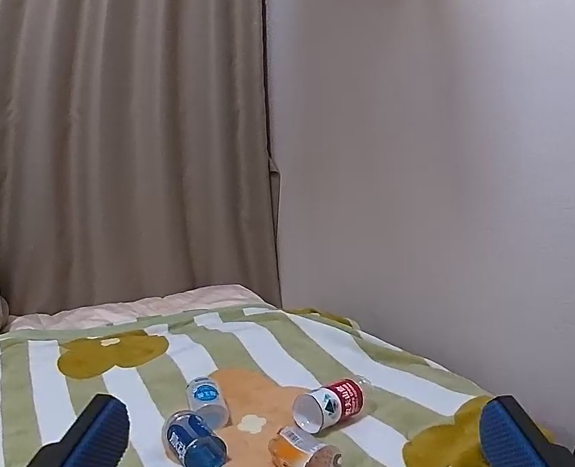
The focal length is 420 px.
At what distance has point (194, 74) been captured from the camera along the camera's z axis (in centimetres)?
120.8

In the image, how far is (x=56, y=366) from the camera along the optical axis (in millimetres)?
693

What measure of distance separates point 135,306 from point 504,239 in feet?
3.132

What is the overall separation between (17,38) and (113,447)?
1.303 meters

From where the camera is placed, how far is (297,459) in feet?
1.420

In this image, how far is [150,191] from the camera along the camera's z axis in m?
1.190

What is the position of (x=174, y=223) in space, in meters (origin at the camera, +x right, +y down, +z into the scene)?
(-0.340, -0.032, 1.236)

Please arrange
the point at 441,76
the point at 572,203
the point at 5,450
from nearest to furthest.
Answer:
the point at 5,450, the point at 572,203, the point at 441,76

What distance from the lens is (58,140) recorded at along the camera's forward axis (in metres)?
1.069

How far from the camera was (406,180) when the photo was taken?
86.4 centimetres

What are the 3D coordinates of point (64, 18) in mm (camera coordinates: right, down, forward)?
(-659, -658, 1007)

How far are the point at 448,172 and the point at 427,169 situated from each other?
0.172ft

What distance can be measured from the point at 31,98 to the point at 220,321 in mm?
836

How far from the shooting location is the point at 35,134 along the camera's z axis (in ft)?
3.344

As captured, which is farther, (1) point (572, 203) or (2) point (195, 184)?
(2) point (195, 184)

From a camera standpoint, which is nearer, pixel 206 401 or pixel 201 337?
pixel 206 401

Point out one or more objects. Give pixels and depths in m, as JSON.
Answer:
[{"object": "orange-print cup", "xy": [304, 455], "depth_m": 0.431}, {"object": "red cup", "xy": [330, 405], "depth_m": 0.538}, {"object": "pale blue cup", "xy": [207, 399], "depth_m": 0.573}]

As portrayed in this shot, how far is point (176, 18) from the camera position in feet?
3.831
